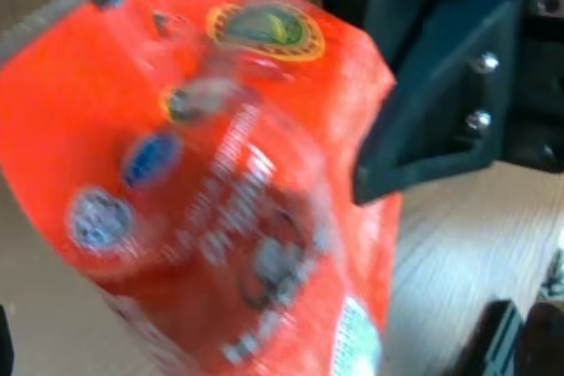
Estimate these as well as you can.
Question: vertical distance from gripper axis to the packet @ (x=178, y=203) (end-effector frame) in metres?
Answer: Up: 0.01 meters.

Question: camera to the packet @ (x=178, y=203) distance pls
Give it in metres.
Answer: ~0.11 meters.

Question: Should the end effector go left or right so it's aligned with the packet @ (x=178, y=203)?
Answer: Left.

